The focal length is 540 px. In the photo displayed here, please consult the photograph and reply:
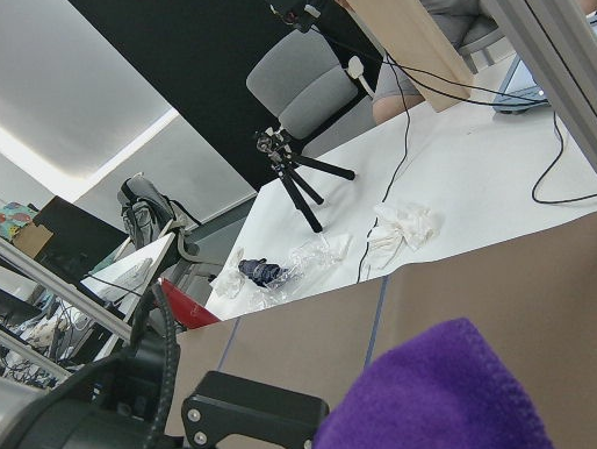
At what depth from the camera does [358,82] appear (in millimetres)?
2667

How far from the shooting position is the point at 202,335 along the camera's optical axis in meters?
1.243

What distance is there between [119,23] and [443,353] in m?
3.091

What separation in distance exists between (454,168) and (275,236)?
580 millimetres

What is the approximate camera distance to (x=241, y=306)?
55.67 inches

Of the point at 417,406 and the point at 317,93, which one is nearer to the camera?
the point at 417,406

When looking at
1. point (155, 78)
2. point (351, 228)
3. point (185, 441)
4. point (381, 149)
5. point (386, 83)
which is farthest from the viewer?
point (155, 78)

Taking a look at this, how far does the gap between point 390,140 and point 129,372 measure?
1.246m

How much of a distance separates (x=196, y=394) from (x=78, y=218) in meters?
2.022

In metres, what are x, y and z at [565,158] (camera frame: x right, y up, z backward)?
(0.466, 0.115, -0.951)

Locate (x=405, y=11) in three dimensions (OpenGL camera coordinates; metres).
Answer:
(0.239, 0.474, -1.203)

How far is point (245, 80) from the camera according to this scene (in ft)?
9.661

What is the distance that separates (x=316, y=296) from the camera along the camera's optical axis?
3.343 feet

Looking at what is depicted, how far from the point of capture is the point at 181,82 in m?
3.066

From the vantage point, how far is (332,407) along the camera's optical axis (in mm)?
801

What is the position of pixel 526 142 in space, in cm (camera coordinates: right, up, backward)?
(44.0, 15.8, -104.9)

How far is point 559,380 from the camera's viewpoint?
0.587 m

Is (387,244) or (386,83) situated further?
(386,83)

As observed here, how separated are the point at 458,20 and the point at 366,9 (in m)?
0.543

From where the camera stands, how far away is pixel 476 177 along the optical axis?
1.088m

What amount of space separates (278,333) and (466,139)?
1.964 ft

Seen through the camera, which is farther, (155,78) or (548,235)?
(155,78)

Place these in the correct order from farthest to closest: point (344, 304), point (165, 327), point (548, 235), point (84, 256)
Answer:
point (84, 256) → point (344, 304) → point (548, 235) → point (165, 327)
